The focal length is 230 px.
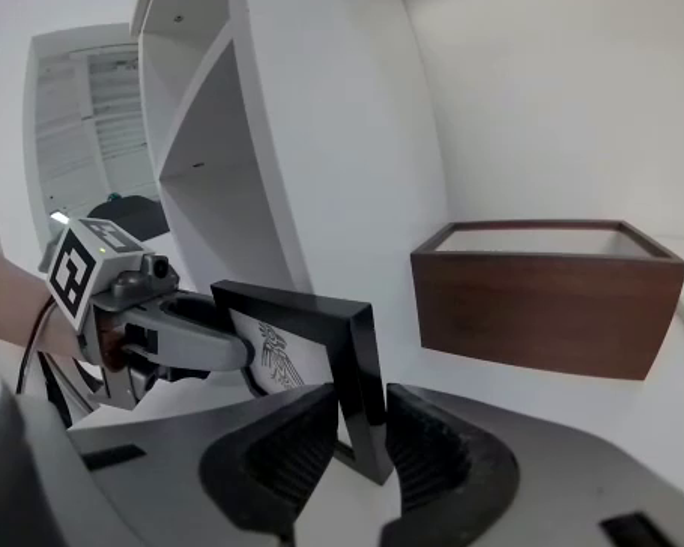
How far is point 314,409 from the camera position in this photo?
0.279 ft

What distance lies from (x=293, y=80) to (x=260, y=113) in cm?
2.6

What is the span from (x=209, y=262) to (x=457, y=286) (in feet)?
1.039

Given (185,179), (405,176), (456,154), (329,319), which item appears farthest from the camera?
(185,179)

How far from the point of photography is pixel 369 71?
12.8 centimetres

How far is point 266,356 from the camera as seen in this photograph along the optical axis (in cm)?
13.6

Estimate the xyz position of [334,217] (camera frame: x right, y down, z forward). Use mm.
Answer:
(-4, -29, 114)

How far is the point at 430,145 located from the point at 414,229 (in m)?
0.112

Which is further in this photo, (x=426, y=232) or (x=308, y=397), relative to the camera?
(x=426, y=232)

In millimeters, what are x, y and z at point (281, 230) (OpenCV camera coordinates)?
(-27, -19, 102)

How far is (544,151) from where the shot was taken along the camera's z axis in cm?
16.9

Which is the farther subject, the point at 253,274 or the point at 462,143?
the point at 253,274

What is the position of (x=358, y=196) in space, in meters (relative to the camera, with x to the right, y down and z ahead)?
(0.009, -0.045, 0.127)

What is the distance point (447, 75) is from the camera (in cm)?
19.9

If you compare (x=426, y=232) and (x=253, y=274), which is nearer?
(x=426, y=232)

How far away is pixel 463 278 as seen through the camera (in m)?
0.152

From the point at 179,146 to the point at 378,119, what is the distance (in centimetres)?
18.6

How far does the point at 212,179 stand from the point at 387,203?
0.281 m

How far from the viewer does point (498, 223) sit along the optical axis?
0.713 ft

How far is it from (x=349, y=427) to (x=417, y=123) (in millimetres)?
248

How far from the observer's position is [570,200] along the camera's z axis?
170 millimetres

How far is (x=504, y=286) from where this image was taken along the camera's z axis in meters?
0.133

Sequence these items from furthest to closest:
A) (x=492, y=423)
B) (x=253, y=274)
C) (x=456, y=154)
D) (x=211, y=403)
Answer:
(x=253, y=274) > (x=456, y=154) > (x=211, y=403) > (x=492, y=423)
